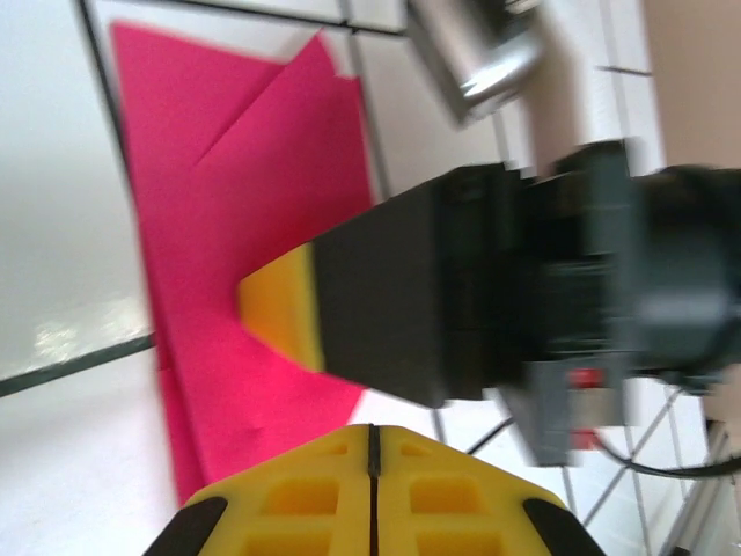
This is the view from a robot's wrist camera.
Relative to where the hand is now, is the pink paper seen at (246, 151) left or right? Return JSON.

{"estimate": "left"}

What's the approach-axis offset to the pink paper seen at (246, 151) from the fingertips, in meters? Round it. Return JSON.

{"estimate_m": 0.09}

